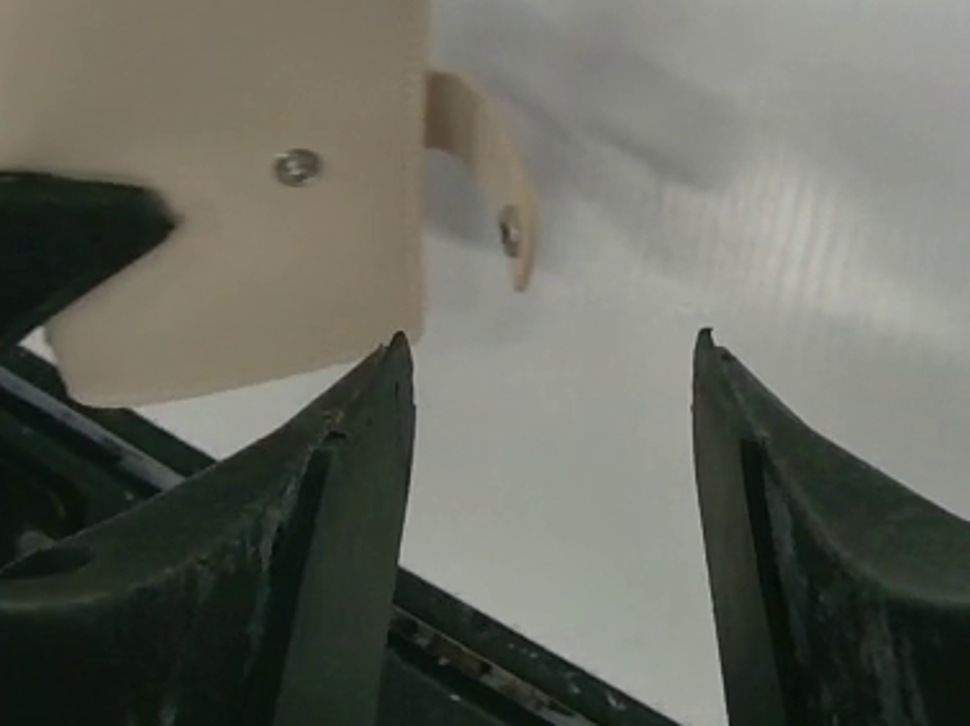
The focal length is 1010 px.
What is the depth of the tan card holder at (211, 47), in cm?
18.6
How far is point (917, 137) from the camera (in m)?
0.207
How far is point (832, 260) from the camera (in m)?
0.221
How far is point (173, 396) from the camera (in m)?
0.212
